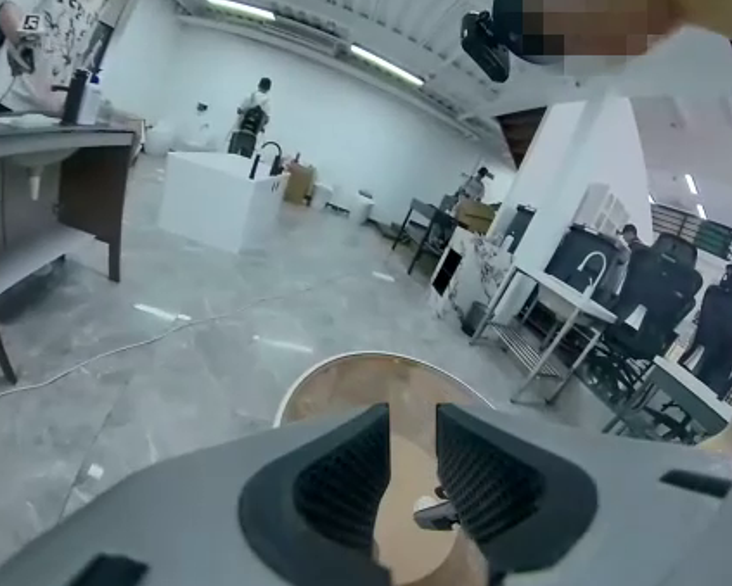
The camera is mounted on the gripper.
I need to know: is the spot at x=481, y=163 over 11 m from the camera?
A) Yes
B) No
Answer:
B) No
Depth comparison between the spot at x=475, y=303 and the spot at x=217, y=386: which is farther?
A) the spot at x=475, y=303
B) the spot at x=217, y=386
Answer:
A) the spot at x=475, y=303
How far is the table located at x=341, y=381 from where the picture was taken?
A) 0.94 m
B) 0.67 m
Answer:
B) 0.67 m
